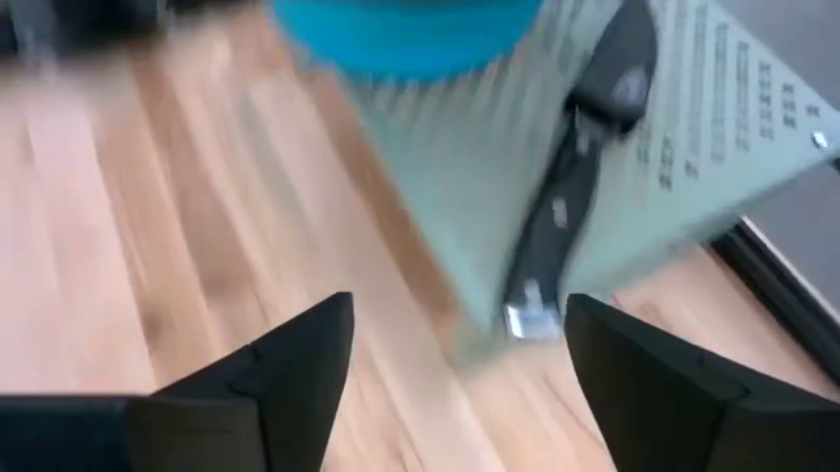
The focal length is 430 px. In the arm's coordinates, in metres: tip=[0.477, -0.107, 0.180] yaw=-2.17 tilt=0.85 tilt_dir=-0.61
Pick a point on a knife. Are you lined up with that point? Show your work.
Knife: at (578, 172)
Going straight down, the gripper lands at: (435, 405)
Offset right in the picture ~ 0.055 m
Offset up in the picture ~ 0.075 m
Picture right, in the arm's axes = (cos(yaw), sin(yaw)) = (cos(-2.17), sin(-2.17)) = (-0.564, -0.826)
Picture up, in the arm's axes = (-sin(yaw), cos(yaw)) = (0.826, -0.564)
Move = offset right * picture right + offset up * picture up = 0.055 * (-0.564, -0.826) + 0.075 * (0.826, -0.564) = (0.031, -0.088) m
New position = tip + move = (0.477, -0.107) + (0.031, -0.088) = (0.508, -0.195) m
Distance to move = sqrt(0.031**2 + (-0.088)**2) = 0.093 m
Lined up (within 0.02 m)? 0.093 >= 0.02, so no
